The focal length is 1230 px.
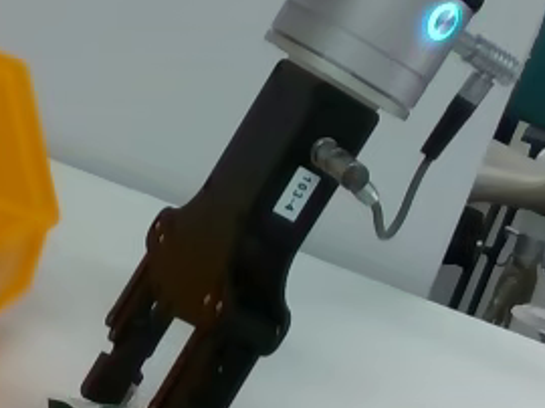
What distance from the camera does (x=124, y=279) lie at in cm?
66.5

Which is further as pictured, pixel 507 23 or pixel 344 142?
pixel 507 23

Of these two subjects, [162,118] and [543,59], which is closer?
[162,118]

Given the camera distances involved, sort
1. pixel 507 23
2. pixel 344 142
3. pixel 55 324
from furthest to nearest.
pixel 507 23 → pixel 55 324 → pixel 344 142

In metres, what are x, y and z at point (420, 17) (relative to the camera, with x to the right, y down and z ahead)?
(0.045, -0.058, 0.389)

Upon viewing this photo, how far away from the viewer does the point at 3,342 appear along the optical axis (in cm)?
53.8

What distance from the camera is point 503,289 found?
2.550m

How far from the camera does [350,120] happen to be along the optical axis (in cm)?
40.1

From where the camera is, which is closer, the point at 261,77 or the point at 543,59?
the point at 261,77

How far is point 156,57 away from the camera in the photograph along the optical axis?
83.8 centimetres

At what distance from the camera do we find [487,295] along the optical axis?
2.682 metres

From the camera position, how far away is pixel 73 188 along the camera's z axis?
79.0cm

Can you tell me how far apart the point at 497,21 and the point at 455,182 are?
0.354 ft

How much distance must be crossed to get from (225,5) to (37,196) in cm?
33.6

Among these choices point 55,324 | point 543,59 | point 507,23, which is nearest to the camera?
point 55,324

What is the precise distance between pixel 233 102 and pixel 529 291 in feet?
5.797

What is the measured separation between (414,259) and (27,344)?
1.204 ft

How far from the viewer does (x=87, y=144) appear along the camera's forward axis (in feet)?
2.817

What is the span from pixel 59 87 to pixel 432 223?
0.272 m

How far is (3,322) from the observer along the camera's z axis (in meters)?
0.560

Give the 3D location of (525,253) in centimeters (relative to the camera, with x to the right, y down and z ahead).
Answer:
(49.4, 9.8, 252.6)

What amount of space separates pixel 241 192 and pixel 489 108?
44.5cm

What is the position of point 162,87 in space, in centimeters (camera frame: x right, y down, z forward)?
(-7.5, -8.0, 84.3)
